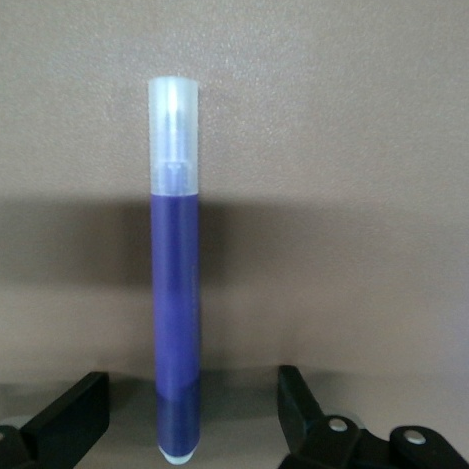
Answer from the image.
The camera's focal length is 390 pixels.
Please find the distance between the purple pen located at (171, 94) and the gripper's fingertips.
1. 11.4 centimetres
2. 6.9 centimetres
1
